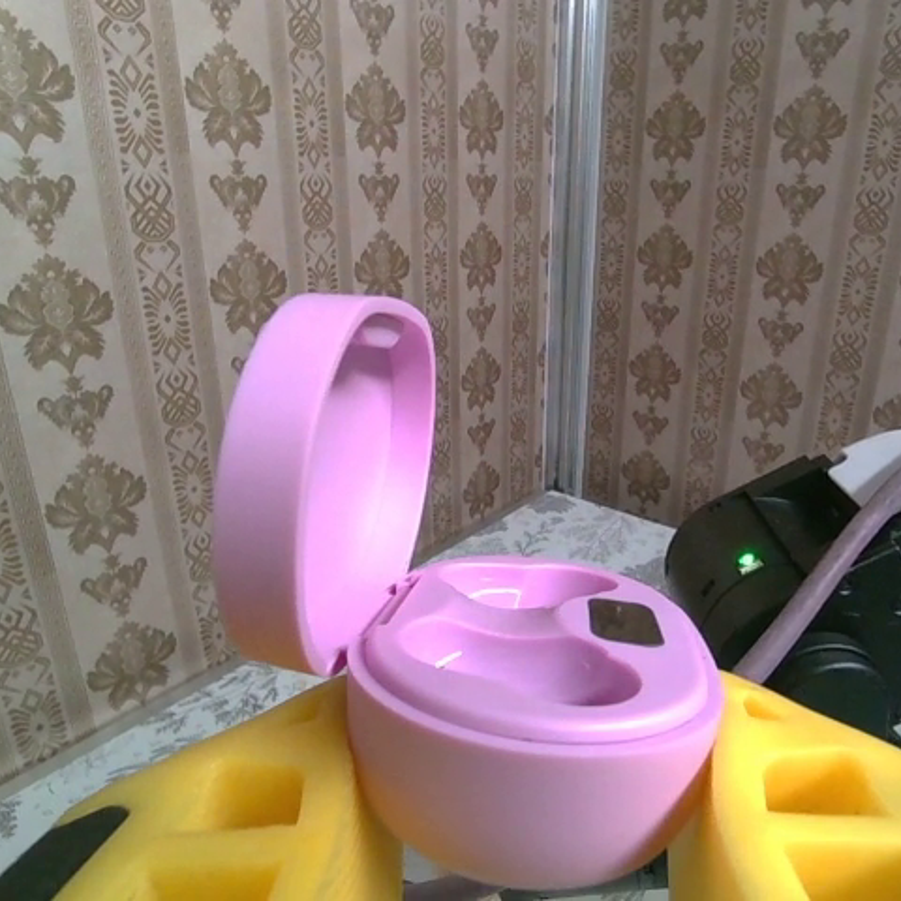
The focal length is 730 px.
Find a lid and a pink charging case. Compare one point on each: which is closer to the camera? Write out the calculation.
Lid: at (336, 440), depth ≈ 9.4 cm
Pink charging case: at (496, 731), depth ≈ 6.1 cm
Compare the depths: 6.1 < 9.4
Closer to the camera: pink charging case
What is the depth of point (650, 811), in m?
0.06
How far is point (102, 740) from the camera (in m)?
0.52
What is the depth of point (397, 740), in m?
0.06
